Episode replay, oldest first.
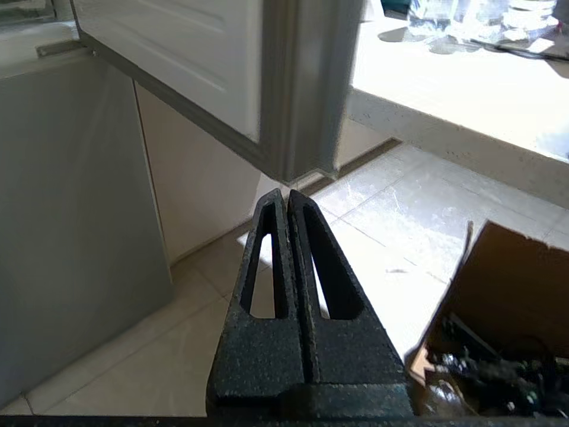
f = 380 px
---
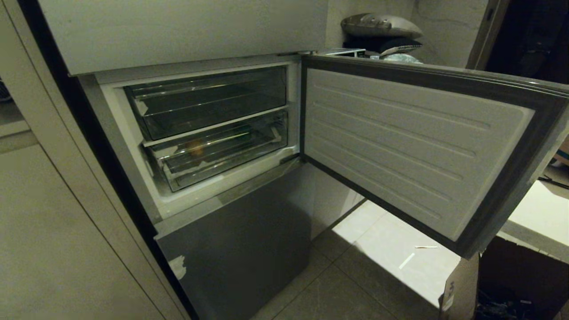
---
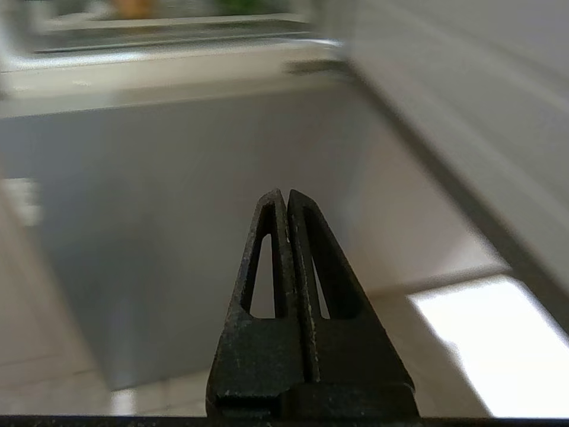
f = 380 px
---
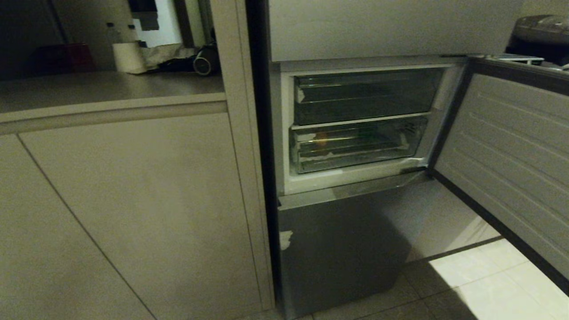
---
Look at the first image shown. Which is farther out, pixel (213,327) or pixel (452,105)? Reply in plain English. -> As for pixel (213,327) and pixel (452,105), the farther away is pixel (213,327).
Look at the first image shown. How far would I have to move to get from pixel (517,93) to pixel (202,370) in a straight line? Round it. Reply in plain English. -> Straight-line distance, pixel (517,93) to pixel (202,370): 93 centimetres.
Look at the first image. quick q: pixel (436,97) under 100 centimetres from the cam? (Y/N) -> Y.
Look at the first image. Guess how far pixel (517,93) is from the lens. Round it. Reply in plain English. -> The depth at pixel (517,93) is 45 centimetres.
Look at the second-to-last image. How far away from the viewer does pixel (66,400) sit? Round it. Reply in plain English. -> The camera is separated from pixel (66,400) by 96 centimetres.
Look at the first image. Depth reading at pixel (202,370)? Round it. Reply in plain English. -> The photo places pixel (202,370) at a depth of 102 centimetres.
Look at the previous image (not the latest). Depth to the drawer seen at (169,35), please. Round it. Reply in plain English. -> From the lens, the drawer seen at (169,35) is about 59 centimetres away.
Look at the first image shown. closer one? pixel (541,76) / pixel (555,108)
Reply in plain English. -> The nearer to the camera, of pixel (541,76) and pixel (555,108), is pixel (555,108).
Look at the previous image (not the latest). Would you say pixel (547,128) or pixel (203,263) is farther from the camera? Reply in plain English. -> Seen from the camera, of pixel (547,128) and pixel (203,263) the further one is pixel (203,263).
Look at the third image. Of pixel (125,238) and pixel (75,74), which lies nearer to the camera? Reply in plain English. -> Of the two, pixel (125,238) and pixel (75,74), the one nearest the camera is pixel (75,74).
